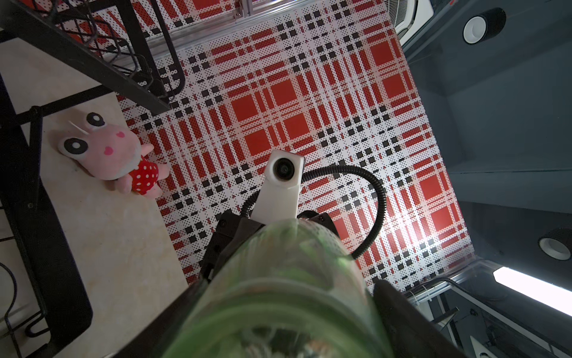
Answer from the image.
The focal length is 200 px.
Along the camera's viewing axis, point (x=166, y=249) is 55 cm out.
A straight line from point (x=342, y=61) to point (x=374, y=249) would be 62 cm long.
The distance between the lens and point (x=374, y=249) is 70 cm.
